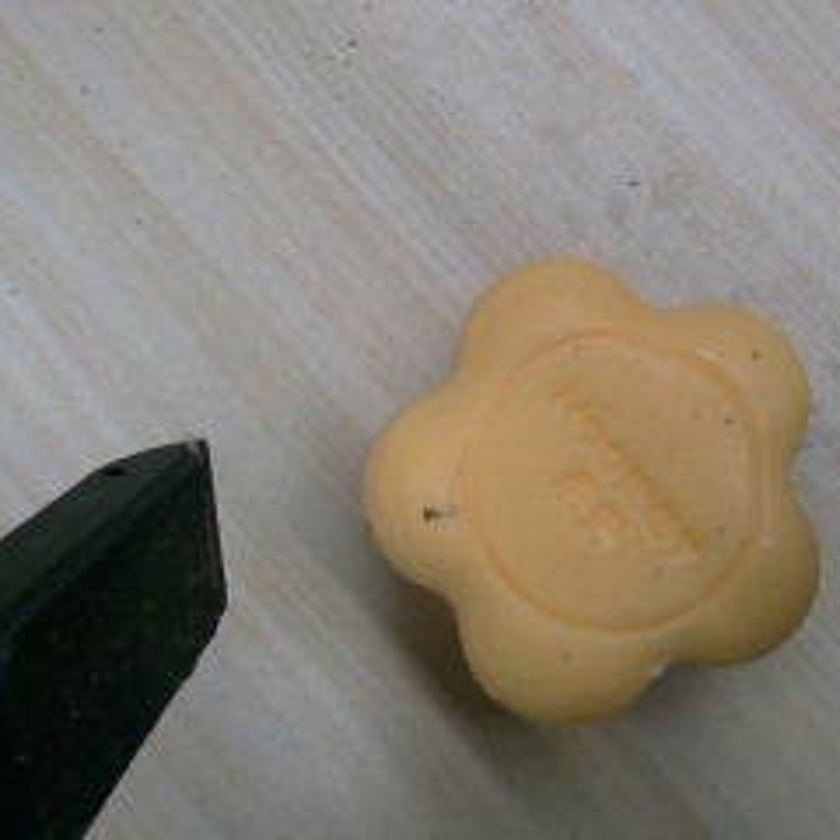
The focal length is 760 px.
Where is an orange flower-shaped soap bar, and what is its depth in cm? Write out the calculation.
Location: (582, 505)
Edges: (391, 559), (805, 398)
Apparent size = sqrt((805 - 391)^2 + (559 - 398)^2) = 444 px
True size: about 6.0 cm
Depth = focal length * true size / apparent size = 760 * 6.0 / 444 = 10.3 cm
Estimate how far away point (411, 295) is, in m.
0.136
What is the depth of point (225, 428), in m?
0.132
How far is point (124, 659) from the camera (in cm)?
7.1
